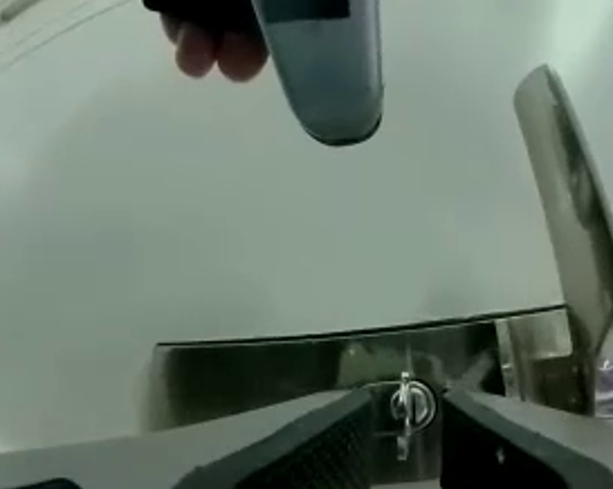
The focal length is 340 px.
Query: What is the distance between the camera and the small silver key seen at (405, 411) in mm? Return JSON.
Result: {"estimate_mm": 129}
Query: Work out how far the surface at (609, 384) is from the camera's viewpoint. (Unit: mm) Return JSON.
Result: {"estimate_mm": 70}
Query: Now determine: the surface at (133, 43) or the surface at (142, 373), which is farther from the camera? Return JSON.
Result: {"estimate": "surface at (133, 43)"}
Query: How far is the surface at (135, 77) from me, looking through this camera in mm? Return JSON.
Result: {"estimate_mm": 304}
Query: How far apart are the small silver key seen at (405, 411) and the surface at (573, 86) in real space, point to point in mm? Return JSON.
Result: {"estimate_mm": 226}
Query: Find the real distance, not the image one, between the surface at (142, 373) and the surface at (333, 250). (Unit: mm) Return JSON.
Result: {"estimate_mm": 131}
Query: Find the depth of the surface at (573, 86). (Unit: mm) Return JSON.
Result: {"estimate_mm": 166}
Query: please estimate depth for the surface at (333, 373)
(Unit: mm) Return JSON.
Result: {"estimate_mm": 151}
